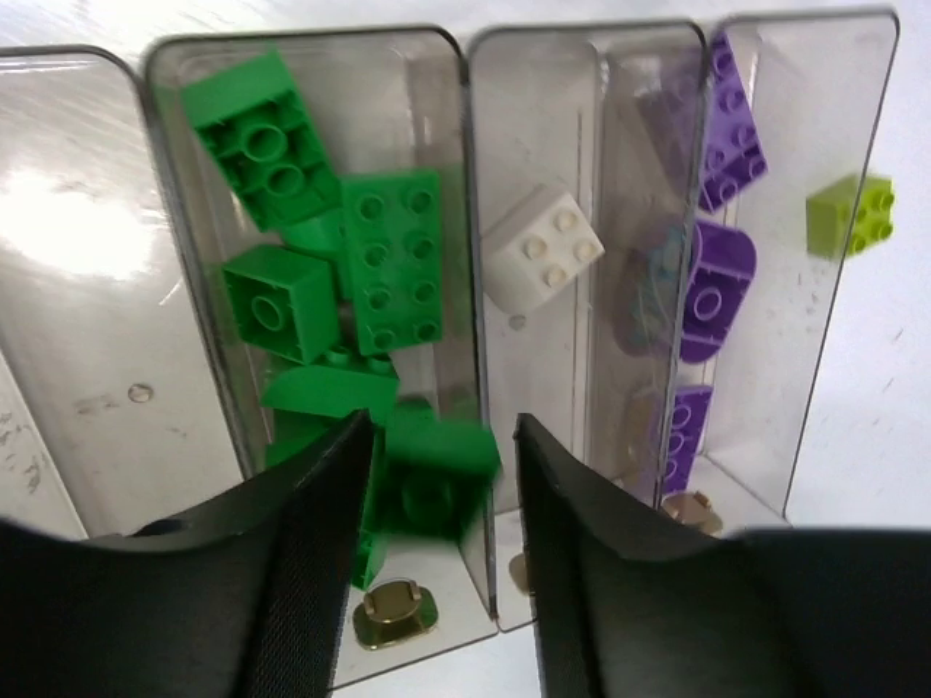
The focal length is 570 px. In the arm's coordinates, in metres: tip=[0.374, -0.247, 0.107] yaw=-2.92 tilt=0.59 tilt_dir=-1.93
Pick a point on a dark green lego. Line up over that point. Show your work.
Dark green lego: pixel (248, 115)
Where the gripper would land: (388, 339)
Offset right in the image ≈ -0.038 m
Offset up in the image ≈ 0.073 m
Image right, in the arm's axes = (cos(yaw), sin(yaw)) = (cos(-2.92), sin(-2.92)) = (-0.976, -0.220)
Image up, in the arm's axes = (-sin(yaw), cos(yaw)) = (0.220, -0.976)
Move = offset right · image right + offset up · image up = -0.038 · (-0.976, -0.220) + 0.073 · (0.220, -0.976) = (0.053, -0.063) m
Goal = tip + move = (0.374, -0.247) + (0.053, -0.063) = (0.427, -0.310) m
Distance to move = √(0.053² + (-0.063)²) = 0.082 m
Lined up before the move (within 0.02 m)? 0.082 ≥ 0.02, so no
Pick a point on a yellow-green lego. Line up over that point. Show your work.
Yellow-green lego: pixel (829, 210)
Where the gripper would land: (388, 339)
Offset right in the image ≈ 0.222 m
Offset up in the image ≈ 0.033 m
Image right, in the arm's axes = (cos(yaw), sin(yaw)) = (cos(-2.92), sin(-2.92)) = (-0.976, -0.220)
Image up, in the arm's axes = (-sin(yaw), cos(yaw)) = (0.220, -0.976)
Move = offset right · image right + offset up · image up = 0.222 · (-0.976, -0.220) + 0.033 · (0.220, -0.976) = (-0.209, -0.081) m
Goal = tip + move = (0.374, -0.247) + (-0.209, -0.081) = (0.165, -0.328) m
Distance to move = √((-0.209)² + (-0.081)²) = 0.224 m
Lined up before the move (within 0.02 m)? 0.224 ≥ 0.02, so no
